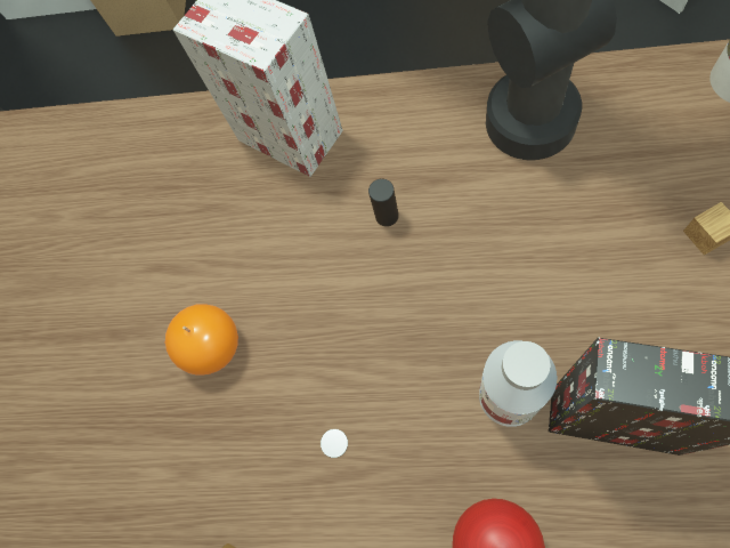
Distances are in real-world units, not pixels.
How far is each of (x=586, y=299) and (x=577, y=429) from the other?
127 mm

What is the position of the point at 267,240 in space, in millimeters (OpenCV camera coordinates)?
(-96, -33, 599)

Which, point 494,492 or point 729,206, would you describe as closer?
point 494,492

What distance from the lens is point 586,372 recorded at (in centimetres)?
37.0

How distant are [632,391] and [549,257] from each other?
231 millimetres

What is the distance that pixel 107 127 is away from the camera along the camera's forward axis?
2.213ft

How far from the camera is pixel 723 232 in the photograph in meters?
0.512

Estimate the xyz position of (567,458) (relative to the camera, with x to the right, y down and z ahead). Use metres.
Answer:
(0.164, 0.149, 0.493)

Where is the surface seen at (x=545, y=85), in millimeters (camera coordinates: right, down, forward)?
(151, -158, 509)

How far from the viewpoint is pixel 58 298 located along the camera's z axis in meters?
0.607

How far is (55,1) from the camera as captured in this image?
6.275 feet

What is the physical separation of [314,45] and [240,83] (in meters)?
0.070

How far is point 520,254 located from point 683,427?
0.743ft

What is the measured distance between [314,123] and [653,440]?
38.8 centimetres

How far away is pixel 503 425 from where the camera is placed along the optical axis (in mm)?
506

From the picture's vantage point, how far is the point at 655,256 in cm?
54.1

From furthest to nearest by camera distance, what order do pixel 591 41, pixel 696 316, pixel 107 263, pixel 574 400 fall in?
pixel 107 263 → pixel 696 316 → pixel 591 41 → pixel 574 400

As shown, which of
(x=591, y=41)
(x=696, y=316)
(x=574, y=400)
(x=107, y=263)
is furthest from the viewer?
(x=107, y=263)

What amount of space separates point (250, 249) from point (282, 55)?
0.646 ft

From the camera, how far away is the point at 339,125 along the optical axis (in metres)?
0.617

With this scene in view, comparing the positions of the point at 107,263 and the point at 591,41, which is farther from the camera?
the point at 107,263

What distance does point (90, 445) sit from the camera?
0.550 meters
